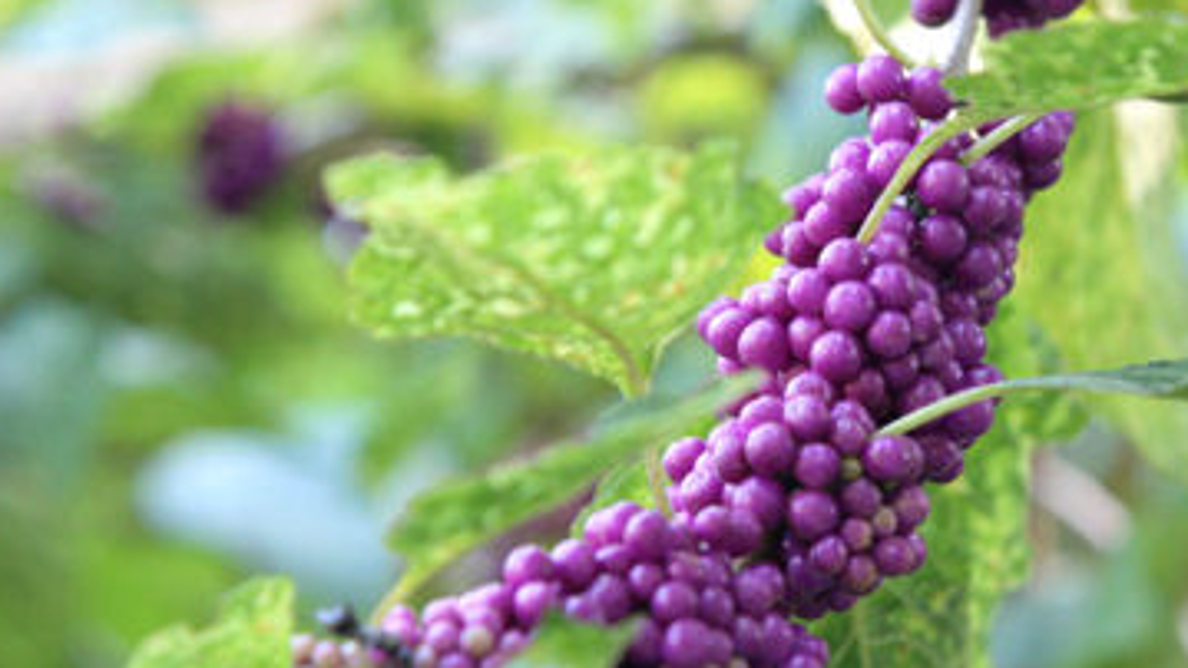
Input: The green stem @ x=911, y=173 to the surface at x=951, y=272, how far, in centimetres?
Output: 1.1
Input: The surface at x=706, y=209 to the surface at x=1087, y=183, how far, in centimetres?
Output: 10.7
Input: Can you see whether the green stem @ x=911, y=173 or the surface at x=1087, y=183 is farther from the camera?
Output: surface at x=1087, y=183
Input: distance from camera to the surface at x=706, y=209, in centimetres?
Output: 22.3
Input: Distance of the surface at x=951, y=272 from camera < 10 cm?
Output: No
